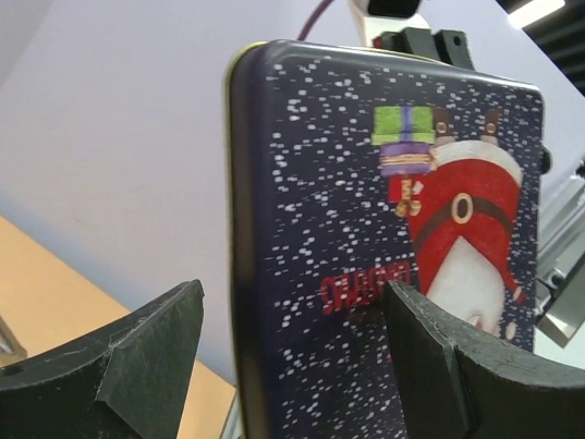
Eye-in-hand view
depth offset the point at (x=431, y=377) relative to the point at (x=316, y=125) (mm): -40
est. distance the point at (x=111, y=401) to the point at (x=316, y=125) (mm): 89
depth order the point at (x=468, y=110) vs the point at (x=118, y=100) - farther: point at (x=118, y=100)
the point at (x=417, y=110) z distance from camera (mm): 154
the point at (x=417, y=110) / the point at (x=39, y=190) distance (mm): 910
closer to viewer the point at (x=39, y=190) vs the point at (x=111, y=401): point at (x=111, y=401)
